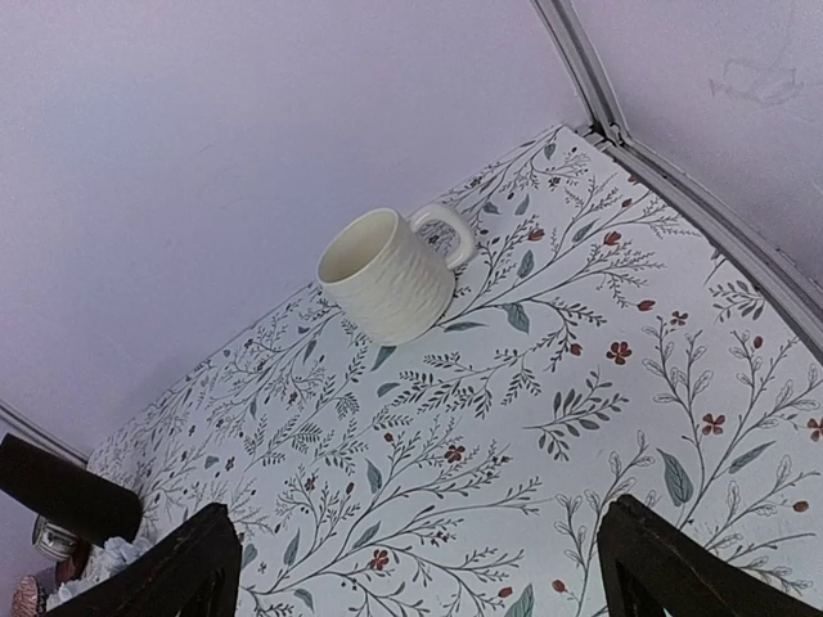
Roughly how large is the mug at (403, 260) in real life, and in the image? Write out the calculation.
Physical span ≈ 12.4 cm
Edge pixels: (349, 316), (453, 211)
Span in the image = sqrt((453 - 349)^2 + (316 - 211)^2) = 148 px
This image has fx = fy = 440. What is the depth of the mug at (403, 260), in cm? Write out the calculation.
Depth = focal length * physical span / span in the image = 440 * 12.4 / 148 = 36.9 cm
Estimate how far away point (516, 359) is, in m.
0.304
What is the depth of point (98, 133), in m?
0.398
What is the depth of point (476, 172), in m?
0.504
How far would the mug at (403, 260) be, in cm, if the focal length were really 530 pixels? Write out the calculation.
Depth = focal length * physical span / span in the image = 530 * 12.4 / 148 = 44.4 cm
